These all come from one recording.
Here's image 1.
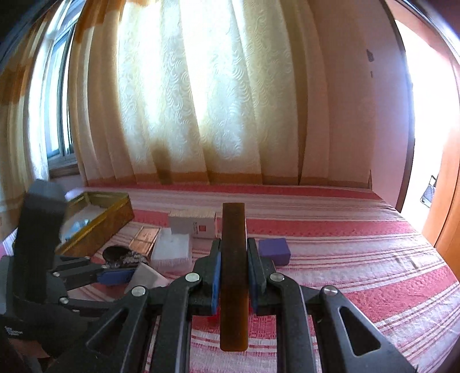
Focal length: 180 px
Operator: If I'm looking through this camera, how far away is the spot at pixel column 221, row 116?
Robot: About 421 mm
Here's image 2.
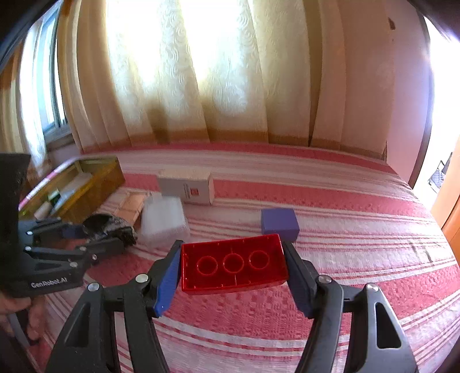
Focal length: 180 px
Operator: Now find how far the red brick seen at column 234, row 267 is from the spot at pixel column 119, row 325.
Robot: About 128 mm
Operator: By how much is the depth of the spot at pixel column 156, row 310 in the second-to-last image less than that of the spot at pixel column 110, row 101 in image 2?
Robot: 312 mm
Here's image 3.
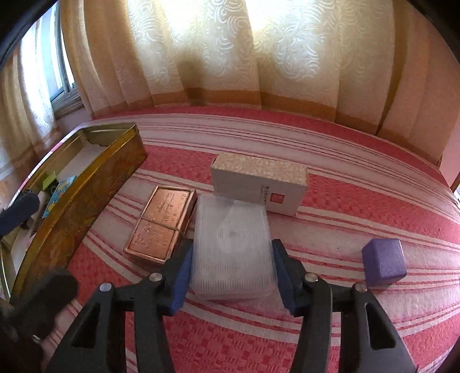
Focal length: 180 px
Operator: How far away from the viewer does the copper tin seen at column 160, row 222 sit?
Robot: About 133 mm
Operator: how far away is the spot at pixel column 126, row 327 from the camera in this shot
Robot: About 88 mm
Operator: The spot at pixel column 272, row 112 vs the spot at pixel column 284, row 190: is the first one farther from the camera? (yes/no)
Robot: Yes
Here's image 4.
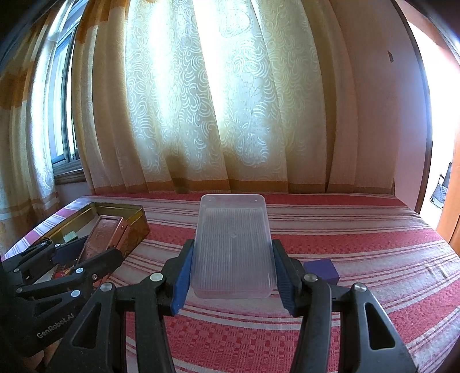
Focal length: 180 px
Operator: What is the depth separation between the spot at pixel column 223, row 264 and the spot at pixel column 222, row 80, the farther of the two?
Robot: About 258 mm
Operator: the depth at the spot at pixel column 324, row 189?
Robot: About 430 mm
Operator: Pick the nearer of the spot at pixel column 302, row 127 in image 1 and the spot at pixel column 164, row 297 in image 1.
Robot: The spot at pixel column 164, row 297 in image 1
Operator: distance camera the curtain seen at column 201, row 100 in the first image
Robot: About 423 mm
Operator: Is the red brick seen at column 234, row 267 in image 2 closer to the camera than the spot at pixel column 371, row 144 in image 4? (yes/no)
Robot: Yes
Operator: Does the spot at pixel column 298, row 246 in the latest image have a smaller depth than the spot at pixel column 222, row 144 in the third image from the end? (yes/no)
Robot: Yes
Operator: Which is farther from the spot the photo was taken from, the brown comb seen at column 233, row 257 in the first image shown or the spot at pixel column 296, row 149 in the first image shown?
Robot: The spot at pixel column 296, row 149 in the first image shown
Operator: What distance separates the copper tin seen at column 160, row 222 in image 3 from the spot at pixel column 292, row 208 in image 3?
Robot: About 109 mm
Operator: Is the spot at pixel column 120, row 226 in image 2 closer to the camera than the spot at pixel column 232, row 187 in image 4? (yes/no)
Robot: Yes
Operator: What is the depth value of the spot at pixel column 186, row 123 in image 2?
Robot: About 419 mm
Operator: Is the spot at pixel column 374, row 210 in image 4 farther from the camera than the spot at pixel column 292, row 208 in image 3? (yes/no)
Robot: Yes
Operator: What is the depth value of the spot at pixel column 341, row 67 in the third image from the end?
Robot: About 250 mm
